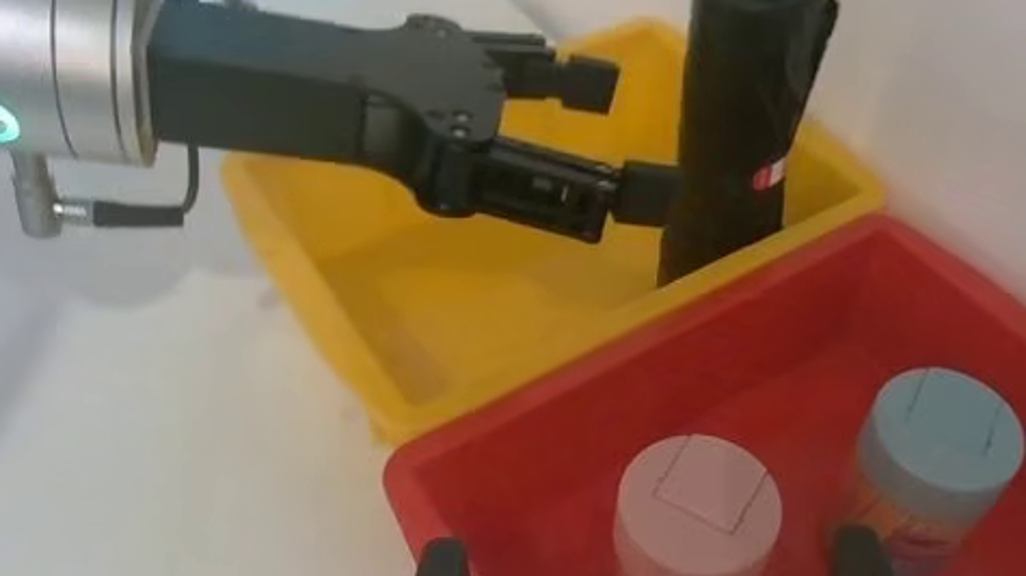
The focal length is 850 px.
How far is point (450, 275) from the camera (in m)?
0.416
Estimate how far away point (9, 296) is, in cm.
39.8
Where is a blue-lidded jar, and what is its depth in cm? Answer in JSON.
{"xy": [942, 458], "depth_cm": 26.8}
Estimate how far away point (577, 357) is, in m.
0.305
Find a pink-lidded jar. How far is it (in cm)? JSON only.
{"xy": [696, 540], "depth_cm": 24.6}
